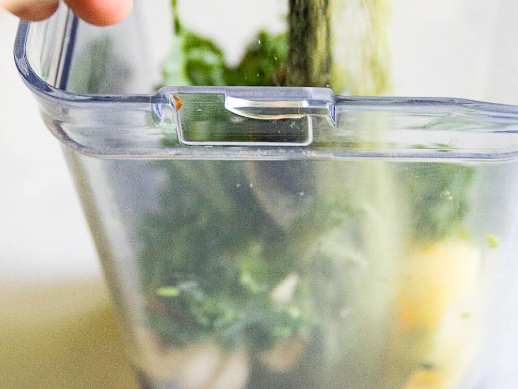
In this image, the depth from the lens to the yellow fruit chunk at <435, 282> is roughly forty-seven centimetres.
